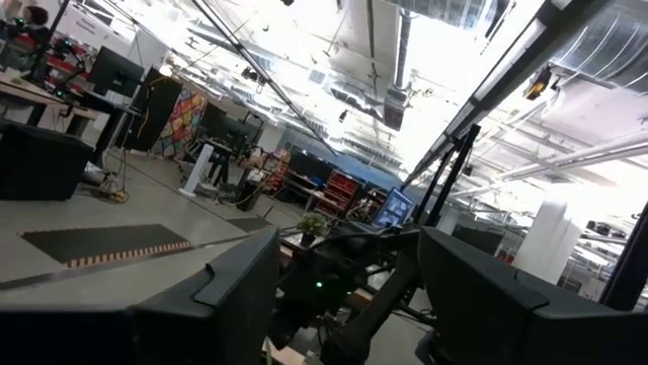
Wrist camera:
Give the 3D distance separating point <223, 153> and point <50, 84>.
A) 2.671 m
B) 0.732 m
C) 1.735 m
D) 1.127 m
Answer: A)
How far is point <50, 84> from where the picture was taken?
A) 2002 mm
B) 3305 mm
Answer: B)
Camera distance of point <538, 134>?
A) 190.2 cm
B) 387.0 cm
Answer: B)
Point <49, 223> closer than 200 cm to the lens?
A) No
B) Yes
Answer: A)
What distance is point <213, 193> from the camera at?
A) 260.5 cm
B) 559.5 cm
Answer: B)
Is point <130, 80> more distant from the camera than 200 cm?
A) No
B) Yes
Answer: B)
